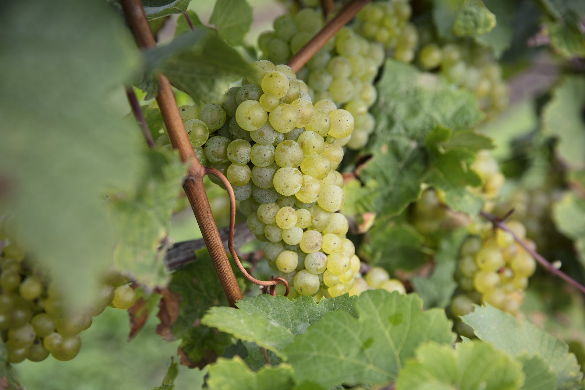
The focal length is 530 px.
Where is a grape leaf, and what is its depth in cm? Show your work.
Pixel: (147, 220)
Edges: (134, 279), (161, 153)
Size in the image = √((161 − 134)² + (279 − 153)²) = 129 px
Actual size ≈ 6.0 cm
Distance = focal length × actual size ÷ size in the image = 530 × 6.0 ÷ 129 = 24.7 cm
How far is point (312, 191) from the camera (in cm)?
31.8
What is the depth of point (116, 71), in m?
0.218
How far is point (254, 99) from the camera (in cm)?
30.5
